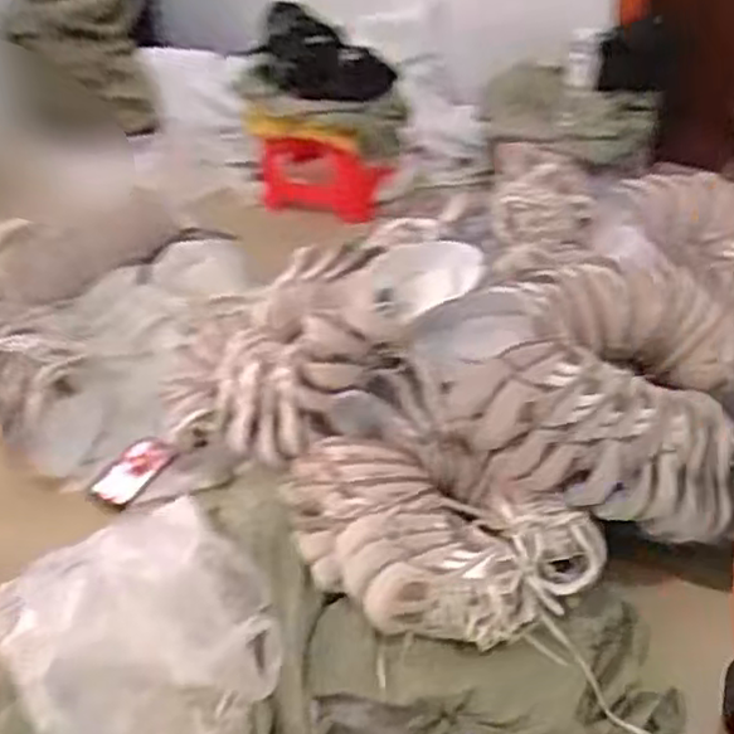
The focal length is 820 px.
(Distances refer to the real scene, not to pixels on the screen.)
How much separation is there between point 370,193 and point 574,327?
1.20m

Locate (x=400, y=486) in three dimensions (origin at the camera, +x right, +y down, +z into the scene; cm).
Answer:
(5.0, 17.3, 118.4)

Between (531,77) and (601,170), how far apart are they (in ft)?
0.88

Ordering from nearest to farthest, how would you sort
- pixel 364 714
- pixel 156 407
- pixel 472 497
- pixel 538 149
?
pixel 364 714
pixel 472 497
pixel 156 407
pixel 538 149

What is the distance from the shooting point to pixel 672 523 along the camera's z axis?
1.15 m

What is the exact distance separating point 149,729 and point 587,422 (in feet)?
2.46

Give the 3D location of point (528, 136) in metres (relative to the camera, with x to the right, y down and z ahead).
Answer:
(0.380, -0.518, 1.979)

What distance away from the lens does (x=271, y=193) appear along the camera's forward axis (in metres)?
2.42

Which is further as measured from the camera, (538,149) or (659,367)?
(538,149)

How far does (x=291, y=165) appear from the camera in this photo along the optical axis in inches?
96.73

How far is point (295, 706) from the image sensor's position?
114.8cm

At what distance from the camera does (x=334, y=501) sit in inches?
47.38

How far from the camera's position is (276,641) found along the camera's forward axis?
1.14 meters

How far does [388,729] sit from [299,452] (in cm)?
46.1

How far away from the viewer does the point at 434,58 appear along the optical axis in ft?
8.49

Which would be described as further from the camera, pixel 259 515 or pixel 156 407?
pixel 156 407

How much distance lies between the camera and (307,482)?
4.093ft

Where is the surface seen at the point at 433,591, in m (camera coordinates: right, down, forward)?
(0.088, 0.301, 1.078)

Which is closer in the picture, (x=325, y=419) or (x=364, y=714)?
(x=364, y=714)

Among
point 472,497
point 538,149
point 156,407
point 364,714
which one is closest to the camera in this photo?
point 364,714

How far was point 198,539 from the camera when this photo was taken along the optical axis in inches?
47.63

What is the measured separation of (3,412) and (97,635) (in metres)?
0.79

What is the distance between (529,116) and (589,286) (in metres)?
0.79
